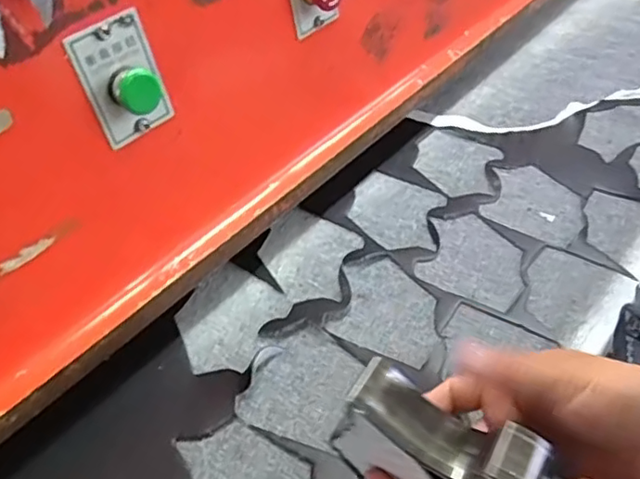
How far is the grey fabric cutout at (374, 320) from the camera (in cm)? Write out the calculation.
Endpoints: (329, 321), (427, 359)
Real size: about 10.1 cm
Apparent size = sqrt((427 - 329)^2 + (359 - 321)^2) = 105 px
Focal length: about 600 px
Distance from the camera = focal length * real size / apparent size = 600 * 10.1 / 105 = 57.7 cm
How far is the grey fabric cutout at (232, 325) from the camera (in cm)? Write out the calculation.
Endpoints: (264, 282), (195, 372)
Real size: about 11.2 cm
Apparent size = sqrt((264 - 195)^2 + (372 - 282)^2) = 113 px
Distance from the camera = focal length * real size / apparent size = 600 * 11.2 / 113 = 59.5 cm
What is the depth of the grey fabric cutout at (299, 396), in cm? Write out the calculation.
Endpoints: (323, 332), (277, 434)
Real size: about 9.9 cm
Apparent size = sqrt((323 - 277)^2 + (434 - 332)^2) = 112 px
Distance from the camera = focal length * real size / apparent size = 600 * 9.9 / 112 = 53.0 cm
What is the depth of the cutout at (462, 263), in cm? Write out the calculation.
Endpoints: (439, 245), (523, 286)
Real size: about 9.5 cm
Apparent size = sqrt((523 - 439)^2 + (286 - 245)^2) = 93 px
Distance from the camera = focal length * real size / apparent size = 600 * 9.5 / 93 = 61.3 cm
